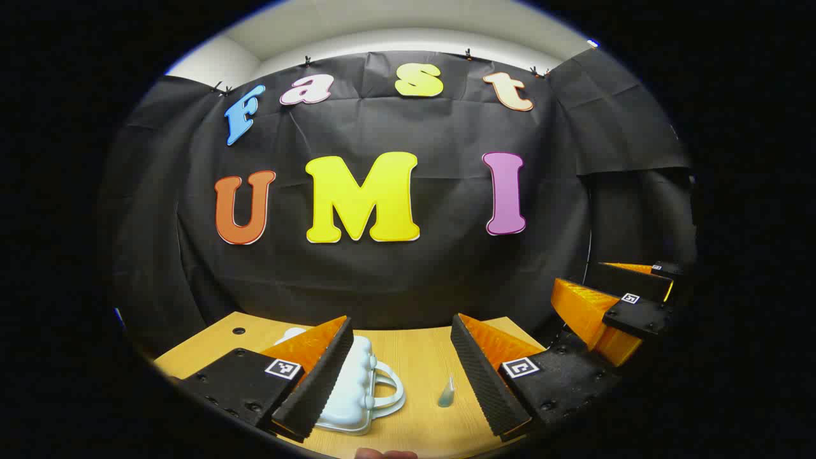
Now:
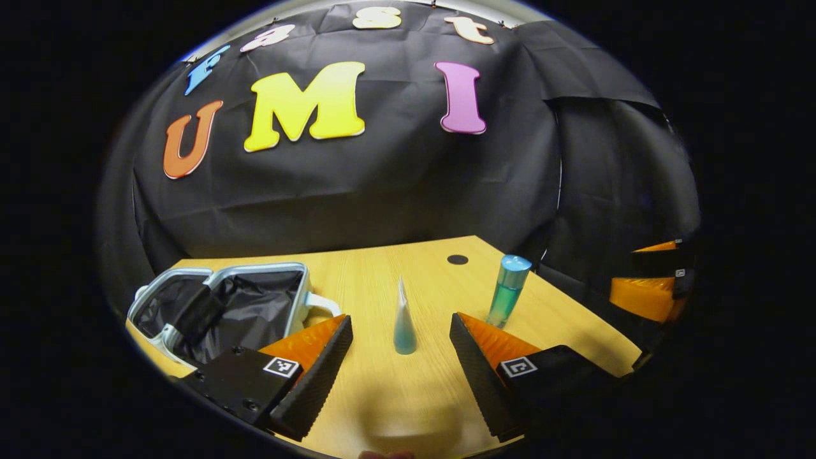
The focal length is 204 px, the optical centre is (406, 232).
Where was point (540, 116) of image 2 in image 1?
[575, 197]
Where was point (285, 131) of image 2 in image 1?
[346, 228]
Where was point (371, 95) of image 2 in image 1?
[424, 194]
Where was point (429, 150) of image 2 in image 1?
[476, 253]
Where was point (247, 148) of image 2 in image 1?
[310, 238]
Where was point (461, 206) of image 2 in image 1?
[498, 296]
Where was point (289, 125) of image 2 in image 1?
[350, 224]
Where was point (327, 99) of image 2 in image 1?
[384, 199]
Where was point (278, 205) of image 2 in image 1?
[340, 293]
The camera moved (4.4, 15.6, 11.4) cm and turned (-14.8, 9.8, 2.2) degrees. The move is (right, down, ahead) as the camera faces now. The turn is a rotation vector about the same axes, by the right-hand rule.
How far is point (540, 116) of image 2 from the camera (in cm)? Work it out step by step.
In image 1: (575, 197)
Lens distortion: too large to triangulate
Depth ≈ 51.3 cm
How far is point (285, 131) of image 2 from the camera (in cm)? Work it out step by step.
In image 1: (346, 228)
Lens distortion: too large to triangulate
Depth ≈ 41.3 cm
